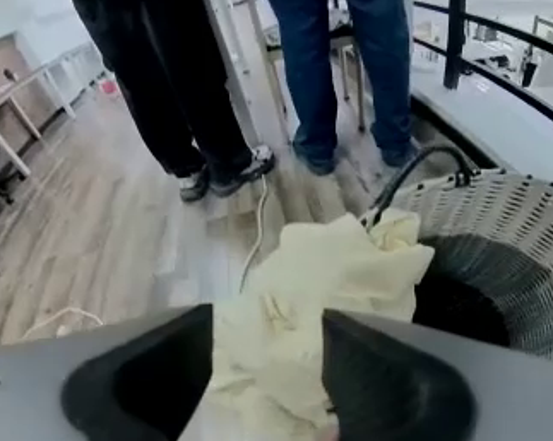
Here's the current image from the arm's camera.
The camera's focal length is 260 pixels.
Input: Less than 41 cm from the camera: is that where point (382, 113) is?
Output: nope
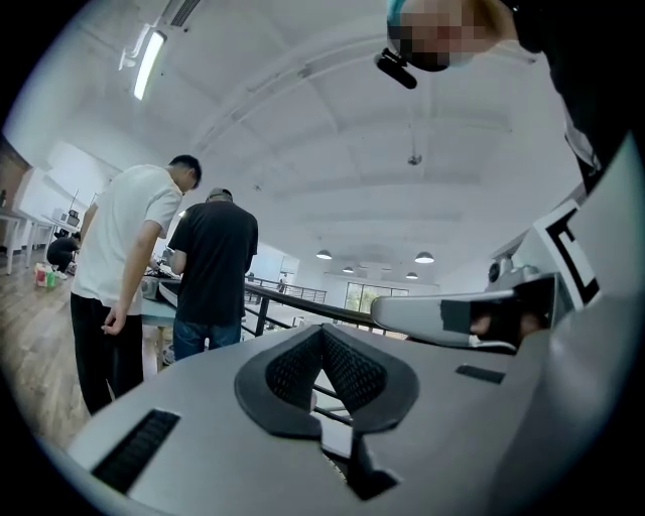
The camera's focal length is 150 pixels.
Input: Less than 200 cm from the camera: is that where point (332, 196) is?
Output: nope
